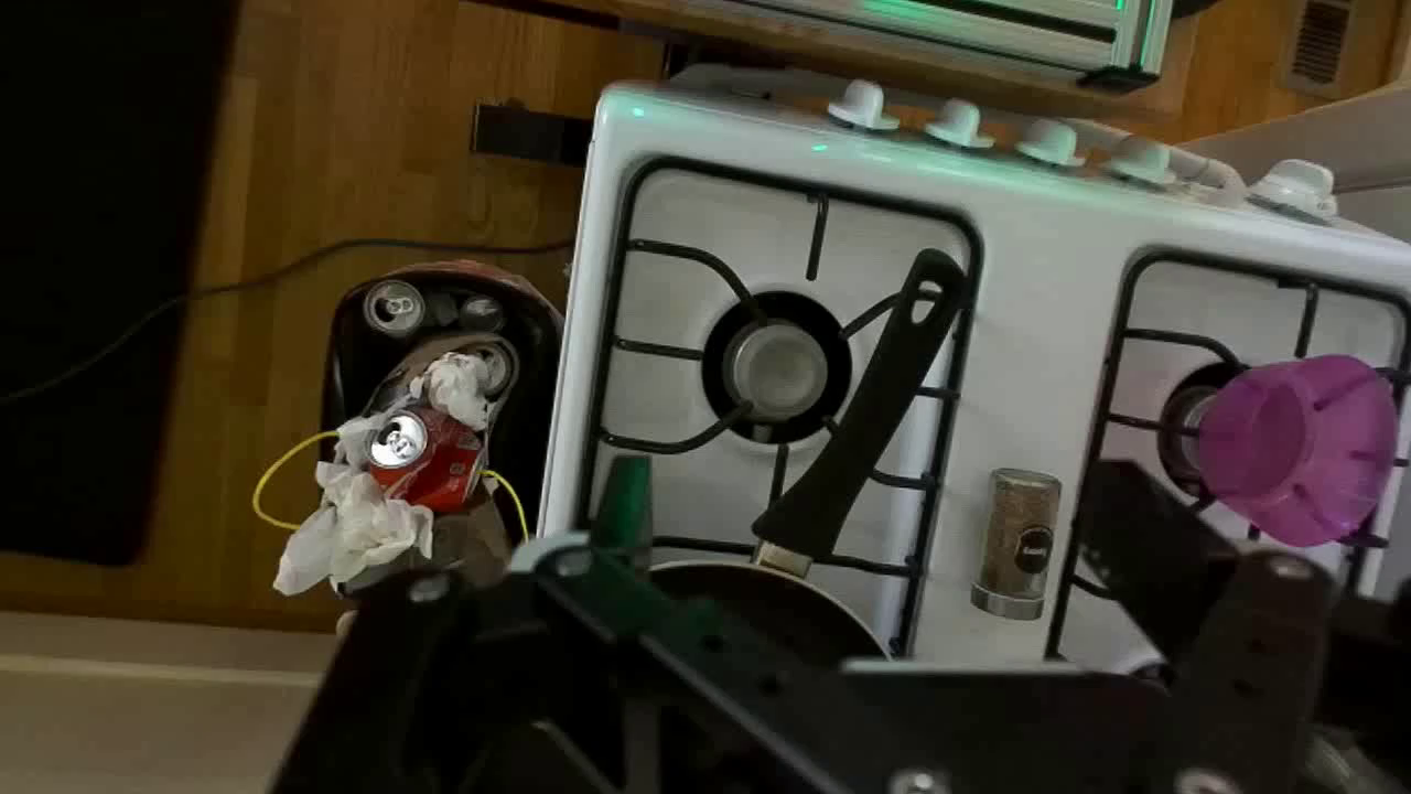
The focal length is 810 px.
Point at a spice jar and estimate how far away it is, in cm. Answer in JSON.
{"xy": [1018, 543], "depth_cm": 52.7}
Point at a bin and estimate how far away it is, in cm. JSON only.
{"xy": [442, 291], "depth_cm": 89.1}
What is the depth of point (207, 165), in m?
1.355
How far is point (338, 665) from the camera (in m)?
0.094
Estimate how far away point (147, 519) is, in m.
1.442
